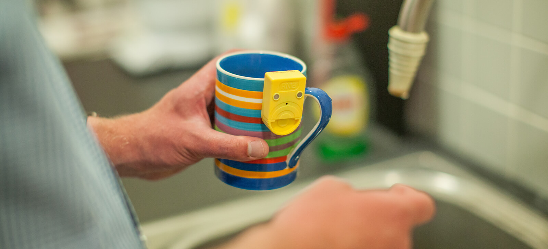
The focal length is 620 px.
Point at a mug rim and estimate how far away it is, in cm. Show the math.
Position in the image: (256, 52)
Edges: (216, 65), (301, 60)
Span in the image = √((301 - 216)² + (65 - 60)²) = 85 px
True span ≈ 7.7 cm
Distance from the camera = focal length × true span / span in the image = 620 × 7.7 / 85 = 56.2 cm
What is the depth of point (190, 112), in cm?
60.6
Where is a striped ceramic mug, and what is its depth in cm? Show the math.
Position in the image: (250, 122)
Edges: (250, 51), (268, 189)
Span in the image = √((268 - 250)² + (189 - 51)²) = 139 px
True span ≈ 12.4 cm
Distance from the camera = focal length × true span / span in the image = 620 × 12.4 / 139 = 55.3 cm
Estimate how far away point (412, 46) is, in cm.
61.6
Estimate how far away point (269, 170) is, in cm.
55.3
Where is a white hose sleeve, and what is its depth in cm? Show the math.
Position in the image: (404, 59)
Edges: (398, 96), (409, 32)
Span in the image = √((409 - 398)² + (96 - 32)²) = 65 px
True span ≈ 6.7 cm
Distance from the camera = focal length × true span / span in the image = 620 × 6.7 / 65 = 63.9 cm
